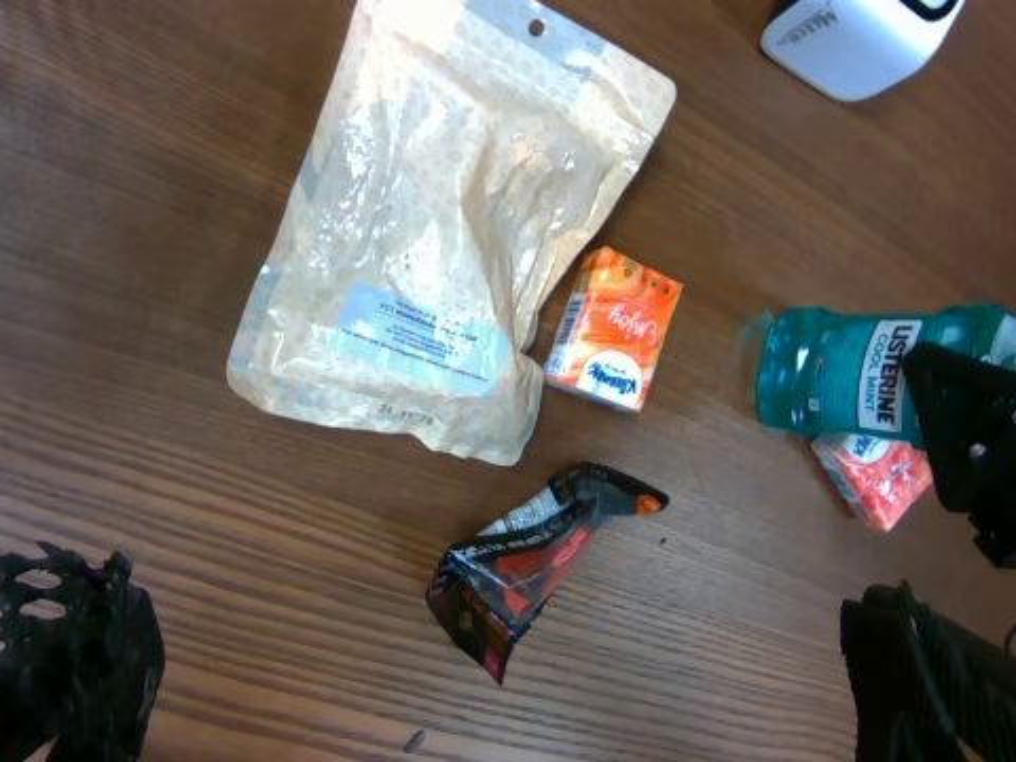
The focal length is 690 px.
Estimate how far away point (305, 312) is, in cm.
30.3
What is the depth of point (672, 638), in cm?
41.1
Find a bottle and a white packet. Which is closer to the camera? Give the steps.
Bottle: at (830, 369), depth ≈ 37.4 cm
White packet: at (492, 119), depth ≈ 32.4 cm
Comparison: 32.4 < 37.4
Closer to the camera: white packet
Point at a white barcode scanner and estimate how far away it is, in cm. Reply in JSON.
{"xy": [854, 43], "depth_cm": 38.7}
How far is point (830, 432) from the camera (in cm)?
39.0
